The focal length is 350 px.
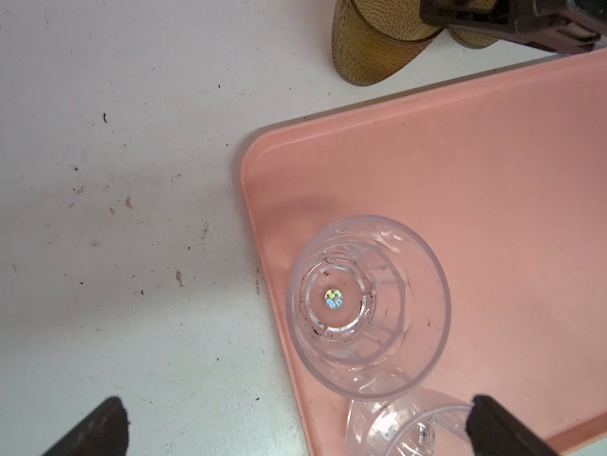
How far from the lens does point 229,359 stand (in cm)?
24.7

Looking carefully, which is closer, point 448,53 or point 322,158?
point 322,158

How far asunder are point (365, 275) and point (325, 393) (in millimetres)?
83

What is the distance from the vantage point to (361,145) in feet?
0.921

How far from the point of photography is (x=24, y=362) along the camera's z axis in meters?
0.230

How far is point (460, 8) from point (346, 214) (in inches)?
5.55

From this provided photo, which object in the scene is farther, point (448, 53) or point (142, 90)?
point (448, 53)

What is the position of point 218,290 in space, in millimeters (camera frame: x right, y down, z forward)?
(-61, 41, 253)

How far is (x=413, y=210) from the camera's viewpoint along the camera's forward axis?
0.279 m

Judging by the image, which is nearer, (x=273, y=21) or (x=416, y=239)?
(x=416, y=239)

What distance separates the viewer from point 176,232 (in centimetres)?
25.5

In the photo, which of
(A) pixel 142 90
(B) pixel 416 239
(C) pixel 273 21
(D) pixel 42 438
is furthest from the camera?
(C) pixel 273 21

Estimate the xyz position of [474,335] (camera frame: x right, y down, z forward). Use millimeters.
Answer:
(128, 75, 270)

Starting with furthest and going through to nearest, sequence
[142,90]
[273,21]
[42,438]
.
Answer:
[273,21], [142,90], [42,438]

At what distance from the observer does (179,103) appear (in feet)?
0.883

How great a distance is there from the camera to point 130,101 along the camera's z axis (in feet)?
0.867

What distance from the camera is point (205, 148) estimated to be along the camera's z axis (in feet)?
0.874

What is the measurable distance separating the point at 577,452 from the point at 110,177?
393 mm

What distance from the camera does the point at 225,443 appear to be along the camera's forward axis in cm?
23.9

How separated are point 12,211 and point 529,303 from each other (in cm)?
38.6

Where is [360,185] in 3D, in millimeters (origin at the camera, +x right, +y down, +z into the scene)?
(44, -31, 276)

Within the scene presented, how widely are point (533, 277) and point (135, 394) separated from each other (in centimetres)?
30.5

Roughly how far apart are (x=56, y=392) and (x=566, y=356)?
1.200 ft
